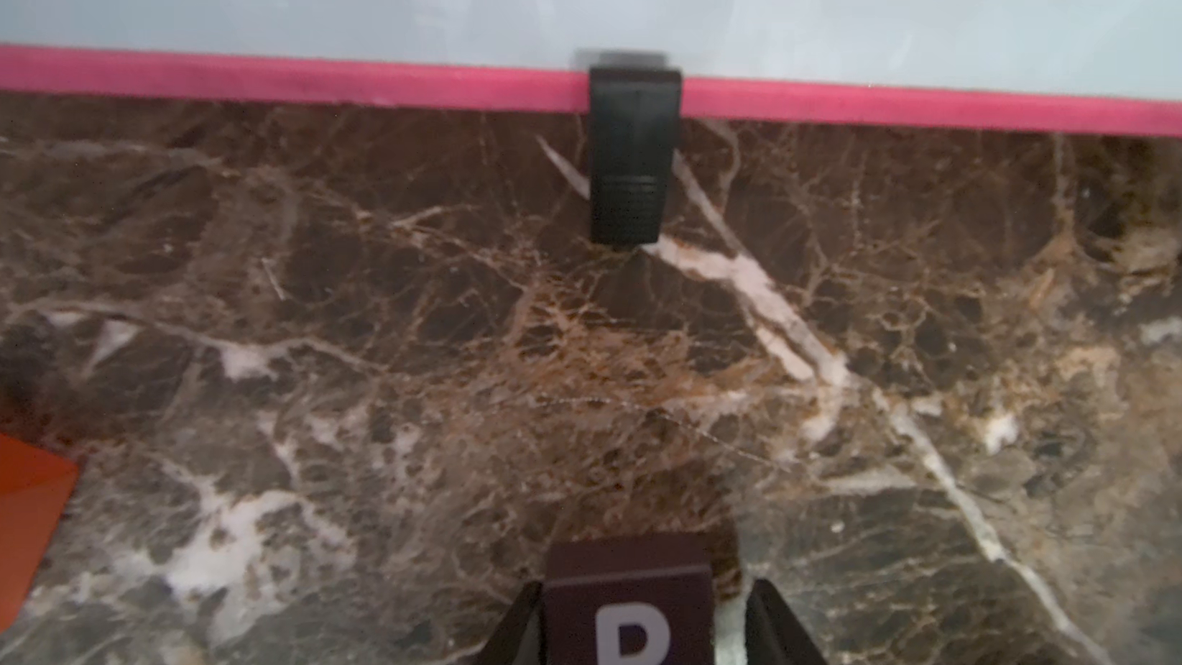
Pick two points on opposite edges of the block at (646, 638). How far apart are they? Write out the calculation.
Actual size ≈ 2.9 cm
Edges: (546, 646), (712, 634)
Size in the image = √((712 − 546)² + (646 − 634)²) = 166 px
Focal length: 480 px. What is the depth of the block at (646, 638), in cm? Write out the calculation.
Distance from the camera = focal length × actual size / size in the image = 480 × 2.9 / 166 = 8.4 cm
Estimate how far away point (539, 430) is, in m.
0.10
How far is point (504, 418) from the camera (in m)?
0.10
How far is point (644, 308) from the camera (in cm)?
10.0
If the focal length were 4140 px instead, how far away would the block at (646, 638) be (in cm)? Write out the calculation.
Distance from the camera = focal length × actual size / size in the image = 4140 × 2.9 / 166 = 72.3 cm
